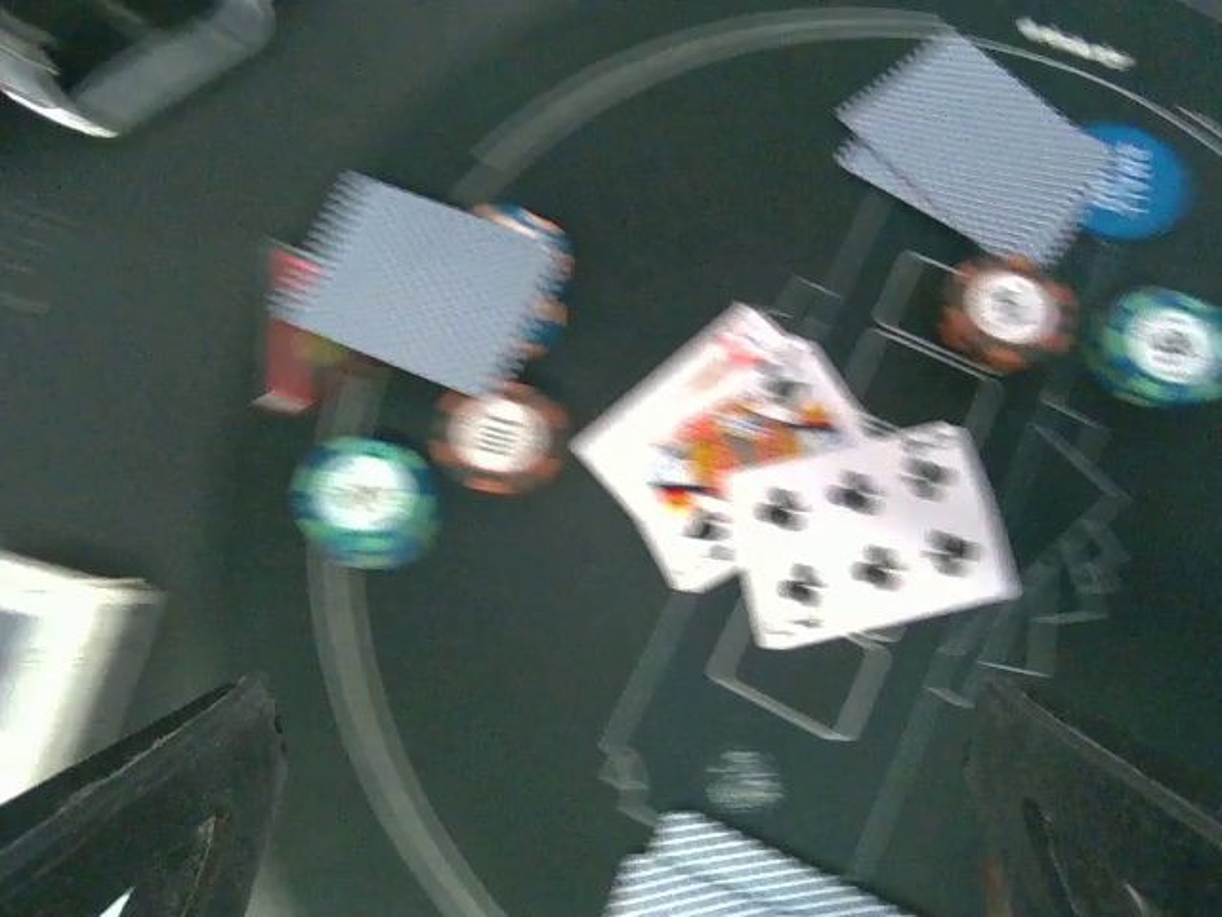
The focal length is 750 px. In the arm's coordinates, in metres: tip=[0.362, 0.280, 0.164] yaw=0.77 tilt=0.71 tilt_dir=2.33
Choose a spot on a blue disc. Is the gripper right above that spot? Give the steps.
Blue disc: at (1142, 191)
Going straight down, the gripper lands at: (618, 684)
Gap right in the image ≈ 0.199 m
Gap up in the image ≈ 0.176 m
Image right, in the arm's axes = (cos(yaw), sin(yaw)) = (cos(0.77), sin(0.77)) = (0.718, 0.696)
Image up, in the arm's axes = (-sin(yaw), cos(yaw)) = (-0.696, 0.718)
Move = gap right × image right + gap up × image up = 0.199 × (0.718, 0.696) + 0.176 × (-0.696, 0.718) = (0.020, 0.265) m
Goal = tip + move = (0.362, 0.280) + (0.020, 0.265) = (0.382, 0.545) m
Length of the move = √(0.020² + 0.265²) = 0.266 m
Lined up (within 0.02 m)? 0.266 ≥ 0.02, so no
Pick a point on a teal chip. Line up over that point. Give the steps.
Teal chip: at (363, 495)
Going straight down, the gripper lands at: (618, 684)
Gap right in the image ≈ -0.087 m
Gap up in the image ≈ 0.062 m
Image right, in the arm's axes = (cos(yaw), sin(yaw)) = (cos(0.77), sin(0.77)) = (0.718, 0.696)
Image up, in the arm's axes = (-sin(yaw), cos(yaw)) = (-0.696, 0.718)
Move = gap right × image right + gap up × image up = -0.087 × (0.718, 0.696) + 0.062 × (-0.696, 0.718) = (-0.106, -0.016) m
Goal = tip + move = (0.362, 0.280) + (-0.106, -0.016) = (0.256, 0.264) m
Length of the move = √((-0.106)² + (-0.016)²) = 0.107 m
Lined up already (within 0.02 m)? 0.107 ≥ 0.02, so no
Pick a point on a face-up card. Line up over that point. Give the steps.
Face-up card: at (871, 535)
Going straight down, the gripper lands at: (618, 684)
Gap right in the image ≈ 0.086 m
Gap up in the image ≈ 0.047 m
Image right, in the arm's axes = (cos(yaw), sin(yaw)) = (cos(0.77), sin(0.77)) = (0.718, 0.696)
Image up, in the arm's axes = (-sin(yaw), cos(yaw)) = (-0.696, 0.718)
Move = gap right × image right + gap up × image up = 0.086 × (0.718, 0.696) + 0.047 × (-0.696, 0.718) = (0.029, 0.094) m
Goal = tip + move = (0.362, 0.280) + (0.029, 0.094) = (0.391, 0.374) m
Length of the move = √(0.029² + 0.094²) = 0.098 m
Lined up already (within 0.02 m)? 0.098 ≥ 0.02, so no
